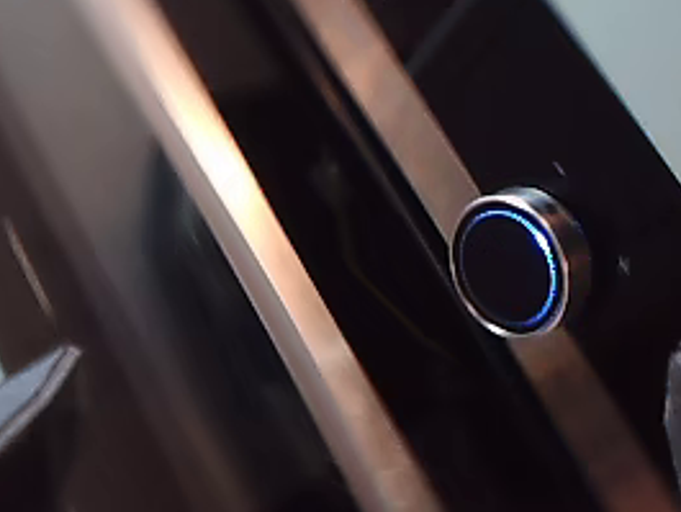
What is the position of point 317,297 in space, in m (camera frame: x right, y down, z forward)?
(-0.009, 0.017, 0.486)

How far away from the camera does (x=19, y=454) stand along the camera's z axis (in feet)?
0.366

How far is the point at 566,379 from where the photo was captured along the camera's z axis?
0.429m

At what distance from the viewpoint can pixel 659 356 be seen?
0.397 meters

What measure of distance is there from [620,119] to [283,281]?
16.3cm

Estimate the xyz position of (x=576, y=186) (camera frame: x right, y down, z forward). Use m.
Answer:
(0.082, -0.024, 0.403)

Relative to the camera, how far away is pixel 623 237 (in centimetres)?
39.4

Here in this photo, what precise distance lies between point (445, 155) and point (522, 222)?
0.050m

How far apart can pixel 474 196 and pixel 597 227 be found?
5.4cm

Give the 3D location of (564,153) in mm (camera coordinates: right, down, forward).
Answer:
(78, -36, 403)

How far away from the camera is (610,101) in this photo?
1.257 ft

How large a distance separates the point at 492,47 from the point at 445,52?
0.023m

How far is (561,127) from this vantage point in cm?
40.1

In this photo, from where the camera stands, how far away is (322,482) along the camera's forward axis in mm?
553

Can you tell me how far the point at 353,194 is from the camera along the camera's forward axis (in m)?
0.487

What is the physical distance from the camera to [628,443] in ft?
1.372

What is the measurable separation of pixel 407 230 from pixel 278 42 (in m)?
0.100

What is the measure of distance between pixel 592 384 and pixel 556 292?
4.0 cm
